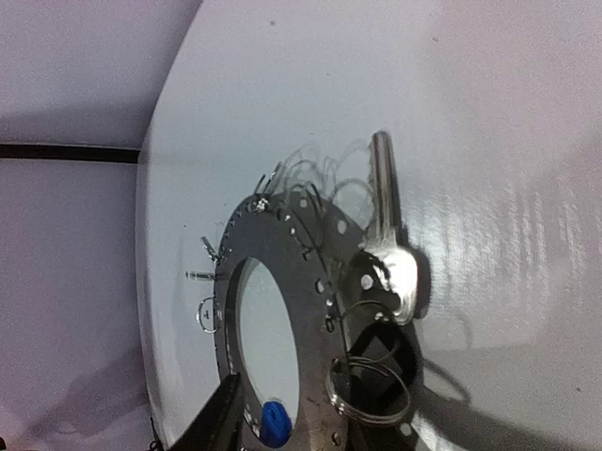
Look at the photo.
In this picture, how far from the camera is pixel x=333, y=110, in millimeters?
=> Approx. 107mm.
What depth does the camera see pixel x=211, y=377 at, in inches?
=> Approx. 8.6in.
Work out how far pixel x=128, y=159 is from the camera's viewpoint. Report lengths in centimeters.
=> Approx. 79.8cm.
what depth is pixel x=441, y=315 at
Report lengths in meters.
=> Approx. 0.070m.
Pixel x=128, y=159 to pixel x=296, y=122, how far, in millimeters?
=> Approx. 823mm.
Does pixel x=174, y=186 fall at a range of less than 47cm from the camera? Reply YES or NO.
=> YES.
